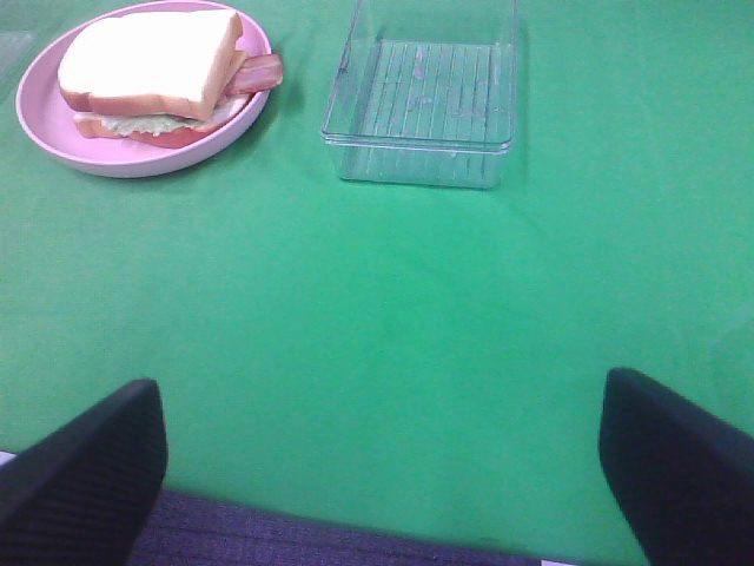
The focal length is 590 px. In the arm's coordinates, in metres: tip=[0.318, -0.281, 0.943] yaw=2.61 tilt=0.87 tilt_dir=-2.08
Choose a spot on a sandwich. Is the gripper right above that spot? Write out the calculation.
Sandwich: at (160, 79)
Going straight down, the gripper lands at: (380, 520)
Error right in the image ≈ -0.157 m
Error up in the image ≈ 0.296 m
Image right, in the arm's axes = (cos(yaw), sin(yaw)) = (cos(2.61), sin(2.61)) = (-0.862, 0.507)
Image up, in the arm's axes = (-sin(yaw), cos(yaw)) = (-0.507, -0.862)
Move = error right × image right + error up × image up = -0.157 × (-0.862, 0.507) + 0.296 × (-0.507, -0.862) = (-0.015, -0.335) m
New position = tip + move = (0.318, -0.281) + (-0.015, -0.335) = (0.303, -0.616) m
Length of the move = √((-0.015)² + (-0.335)²) = 0.335 m
Lined up (within 0.02 m)? 0.335 ≥ 0.02, so no
